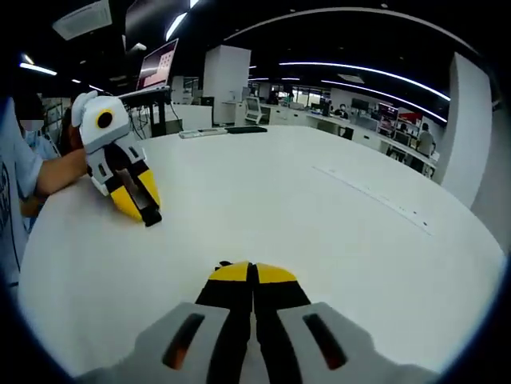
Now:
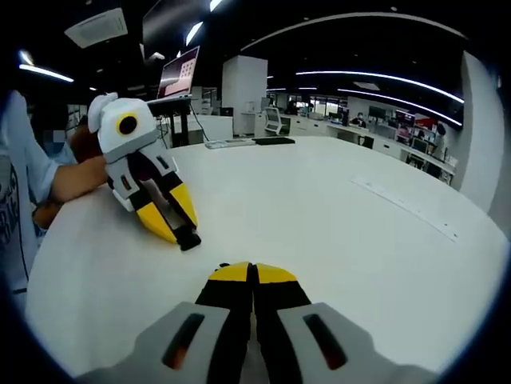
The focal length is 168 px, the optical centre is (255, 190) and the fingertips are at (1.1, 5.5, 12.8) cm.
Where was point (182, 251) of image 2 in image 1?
[146, 227]
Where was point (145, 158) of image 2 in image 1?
[119, 149]
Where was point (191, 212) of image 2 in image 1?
[155, 194]
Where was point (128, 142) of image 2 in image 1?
[104, 134]
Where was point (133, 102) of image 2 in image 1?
[110, 99]
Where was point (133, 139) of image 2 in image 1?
[109, 132]
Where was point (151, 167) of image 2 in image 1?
[123, 156]
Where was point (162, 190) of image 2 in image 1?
[133, 177]
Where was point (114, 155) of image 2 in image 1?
[93, 146]
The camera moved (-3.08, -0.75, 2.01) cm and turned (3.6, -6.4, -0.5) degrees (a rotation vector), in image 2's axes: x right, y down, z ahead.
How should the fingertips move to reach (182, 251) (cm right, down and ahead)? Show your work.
In image 1: (146, 227)
Lens distortion: large, but it mostly cancels out here
With the camera's turn undone = (146, 227) rotated by (-3.6, 6.4, 0.5) degrees = (169, 235)
Parallax in y = 235 - 251 = -16 px
Pixels from centre = 235 - 190 = 45 px
Depth = (focal length · move down - pixels from centre · move ahead) / parallax = (168 · (-0.75) - 45 · 2.01) / (-16) = (-126 - 90.45) / (-16) = -216.45 / (-16) = 13.5 cm
Right of the camera ≈ -6.6 cm
Down from the camera ≈ 5.5 cm
From the fingertips = (right, down, depth) - fingertips = (-6.6, 5.5, 13.5) - (1.1, 5.5, 12.8) = (-7.7, 0.0, 0.7) cm
Between the fingers? no
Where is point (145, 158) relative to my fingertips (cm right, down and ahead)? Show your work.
In image 1: (119, 149)
Lens distortion: too large to triangulate
Estimated depth ≈ 17.4 cm
Right of the camera ≈ -13.6 cm
Down from the camera ≈ -4.0 cm
From the fingertips = (right, down, depth) - fingertips = (-13.6, -4.0, 17.4) - (1.1, 5.5, 12.8) = (-14.7, -9.5, 4.6) cm
Between the fingers? no
